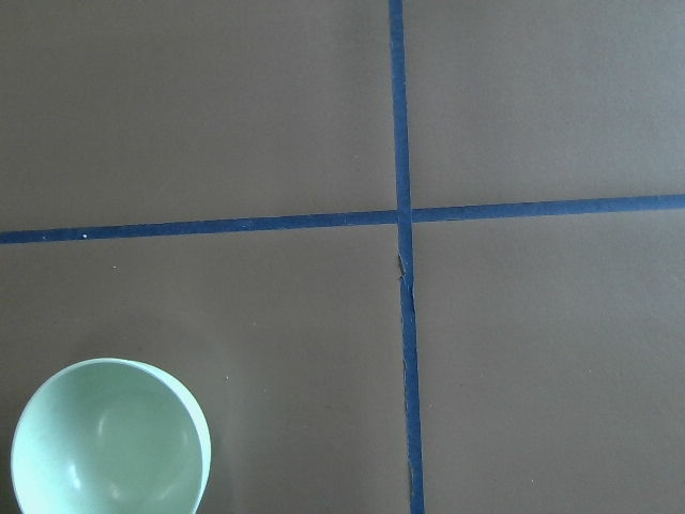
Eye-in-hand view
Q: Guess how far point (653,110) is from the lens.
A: about 14.0 inches
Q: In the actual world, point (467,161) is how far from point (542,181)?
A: about 2.2 inches
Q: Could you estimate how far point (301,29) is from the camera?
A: about 15.1 inches
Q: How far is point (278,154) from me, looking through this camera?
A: about 15.0 inches
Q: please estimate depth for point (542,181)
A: about 14.2 inches
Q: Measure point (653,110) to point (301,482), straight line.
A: about 14.7 inches
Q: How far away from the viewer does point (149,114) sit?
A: about 15.5 inches
